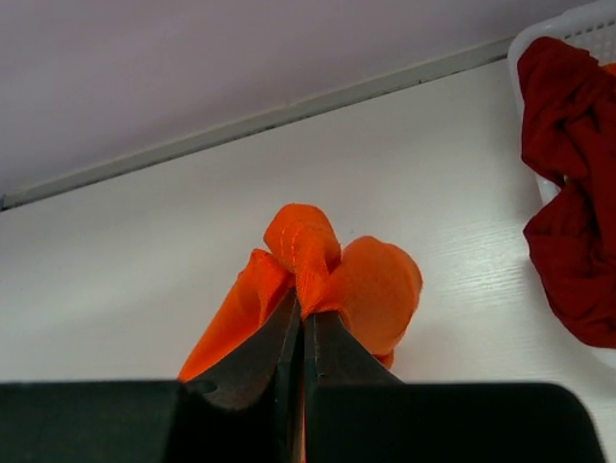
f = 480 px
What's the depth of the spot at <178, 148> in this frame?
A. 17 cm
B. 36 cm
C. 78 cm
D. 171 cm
C
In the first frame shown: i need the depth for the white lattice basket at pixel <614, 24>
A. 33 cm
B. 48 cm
B
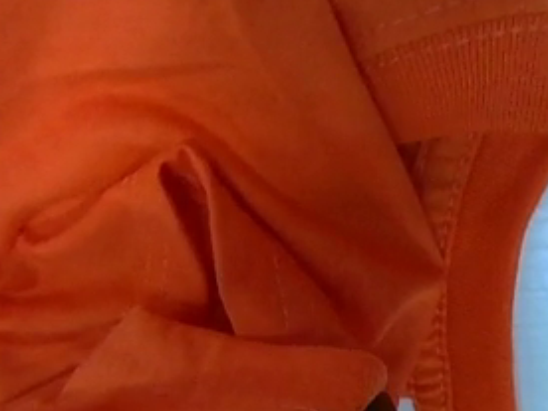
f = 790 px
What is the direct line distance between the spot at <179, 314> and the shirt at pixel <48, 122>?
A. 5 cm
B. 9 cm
A
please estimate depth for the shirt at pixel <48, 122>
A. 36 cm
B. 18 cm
B
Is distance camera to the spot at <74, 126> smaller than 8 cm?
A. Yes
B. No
B
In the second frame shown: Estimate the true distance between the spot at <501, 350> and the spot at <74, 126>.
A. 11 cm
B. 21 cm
A
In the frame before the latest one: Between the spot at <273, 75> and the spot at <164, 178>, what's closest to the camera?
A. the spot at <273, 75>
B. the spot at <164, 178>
A
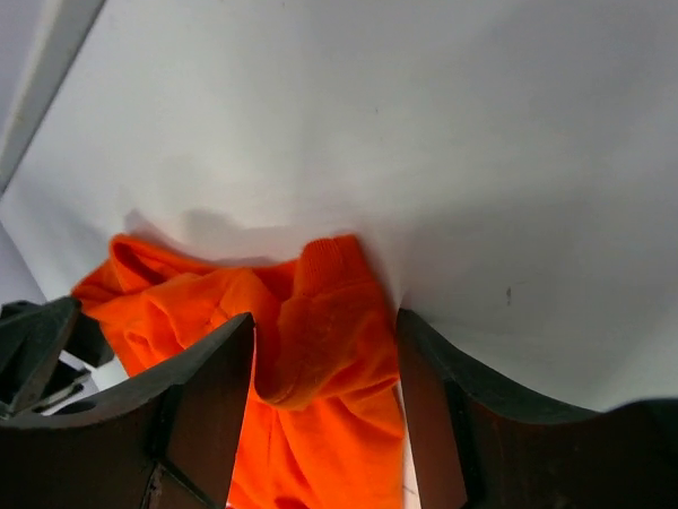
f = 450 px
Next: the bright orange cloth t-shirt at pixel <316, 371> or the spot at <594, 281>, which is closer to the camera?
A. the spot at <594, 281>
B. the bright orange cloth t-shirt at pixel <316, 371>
A
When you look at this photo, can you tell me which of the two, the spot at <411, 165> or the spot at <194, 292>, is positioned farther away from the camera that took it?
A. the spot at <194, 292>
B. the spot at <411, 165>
A
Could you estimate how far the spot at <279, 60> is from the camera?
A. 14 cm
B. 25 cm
A
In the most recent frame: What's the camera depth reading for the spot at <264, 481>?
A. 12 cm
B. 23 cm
B
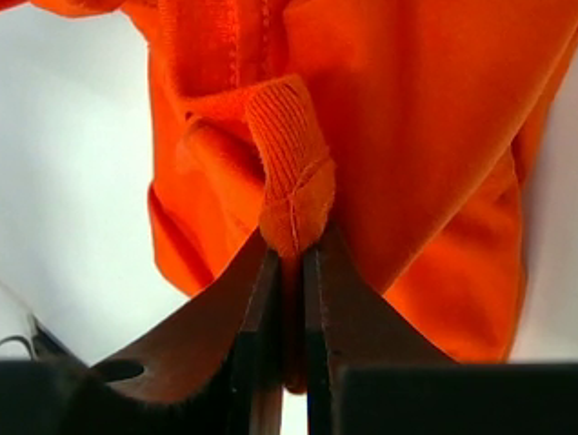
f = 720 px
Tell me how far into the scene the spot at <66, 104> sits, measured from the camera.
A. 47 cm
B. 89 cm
A
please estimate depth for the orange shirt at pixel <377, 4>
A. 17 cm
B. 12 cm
A
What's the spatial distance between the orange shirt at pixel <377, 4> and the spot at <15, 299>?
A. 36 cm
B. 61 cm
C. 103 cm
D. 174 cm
B
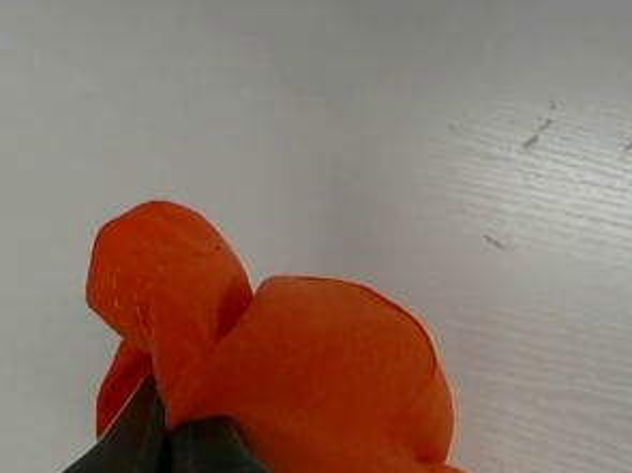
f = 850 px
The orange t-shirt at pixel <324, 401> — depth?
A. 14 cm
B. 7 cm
A
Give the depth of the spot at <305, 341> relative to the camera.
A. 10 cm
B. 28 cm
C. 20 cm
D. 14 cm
D
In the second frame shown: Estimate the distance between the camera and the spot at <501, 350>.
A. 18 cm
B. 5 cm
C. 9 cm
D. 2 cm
A
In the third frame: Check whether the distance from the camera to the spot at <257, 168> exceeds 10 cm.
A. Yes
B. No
A
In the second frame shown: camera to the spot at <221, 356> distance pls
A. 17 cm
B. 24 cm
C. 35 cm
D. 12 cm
A
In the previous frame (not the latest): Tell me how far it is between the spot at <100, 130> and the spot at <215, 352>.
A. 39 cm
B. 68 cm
A
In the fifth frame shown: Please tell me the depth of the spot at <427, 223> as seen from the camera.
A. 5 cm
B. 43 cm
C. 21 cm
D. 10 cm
B
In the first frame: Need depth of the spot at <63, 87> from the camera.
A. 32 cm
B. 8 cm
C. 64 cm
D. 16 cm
C
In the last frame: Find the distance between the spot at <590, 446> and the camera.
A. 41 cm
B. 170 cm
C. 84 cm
A
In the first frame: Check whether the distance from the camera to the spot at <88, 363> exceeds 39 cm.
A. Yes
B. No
A
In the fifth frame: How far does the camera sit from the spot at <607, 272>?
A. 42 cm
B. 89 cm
A
